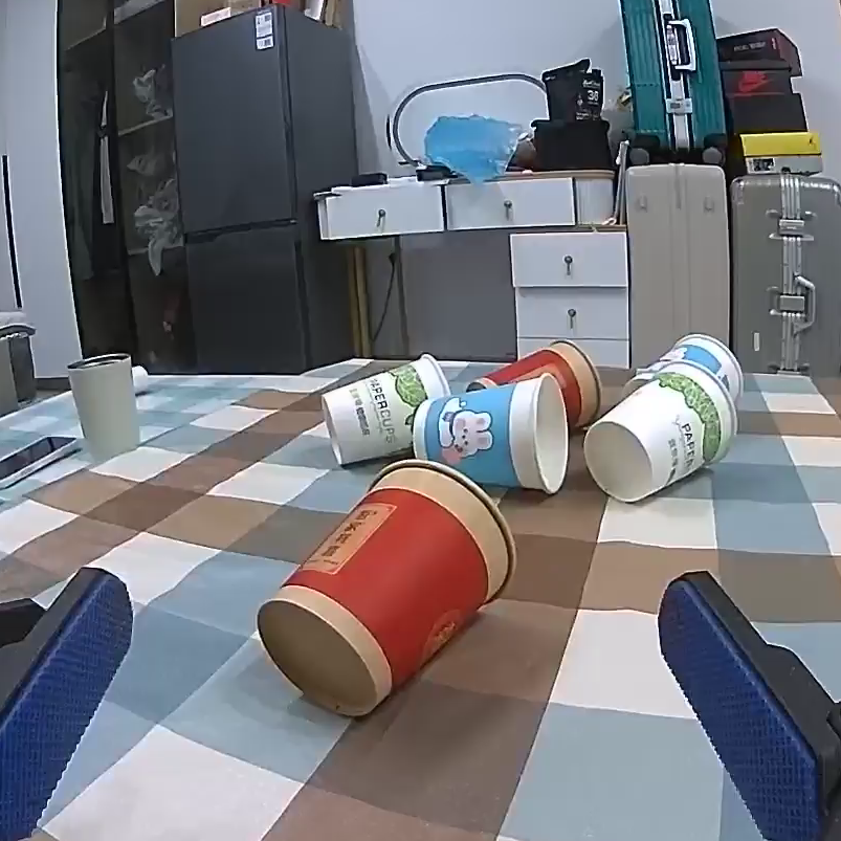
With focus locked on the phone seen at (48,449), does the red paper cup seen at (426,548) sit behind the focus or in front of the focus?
in front of the focus
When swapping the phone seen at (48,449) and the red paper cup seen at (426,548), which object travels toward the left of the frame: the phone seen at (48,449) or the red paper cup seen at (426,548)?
the red paper cup
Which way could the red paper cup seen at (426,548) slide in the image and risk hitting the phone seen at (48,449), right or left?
left
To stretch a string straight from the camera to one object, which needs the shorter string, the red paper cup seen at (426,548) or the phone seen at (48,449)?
the red paper cup
